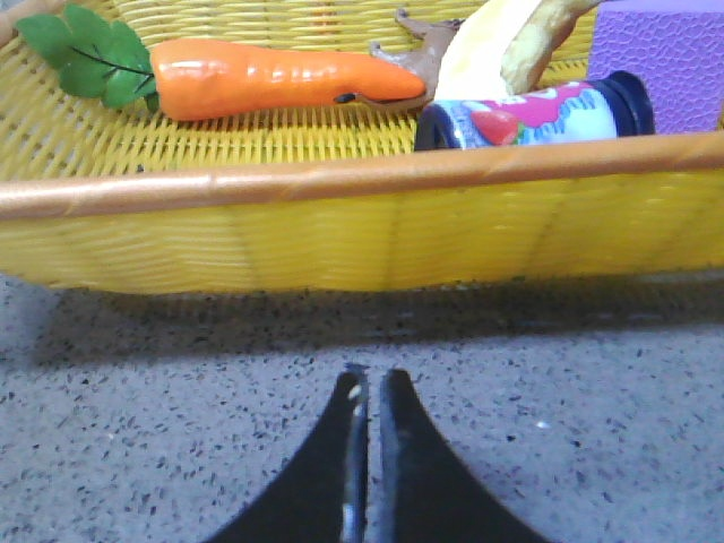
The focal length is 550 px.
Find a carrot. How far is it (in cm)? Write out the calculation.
Location: (207, 78)
Endpoints: (156, 82), (382, 60)
Apparent size = √((382 - 156)² + (82 - 60)²) = 227 px
True size ≈ 12.0 cm
Distance = focal length · true size / apparent size = 550 · 12.0 / 227 = 29.1 cm
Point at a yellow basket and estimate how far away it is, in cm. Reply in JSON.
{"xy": [247, 203], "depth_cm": 13.7}
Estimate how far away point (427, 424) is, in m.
0.090
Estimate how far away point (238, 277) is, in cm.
17.7
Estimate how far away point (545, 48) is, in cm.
27.2
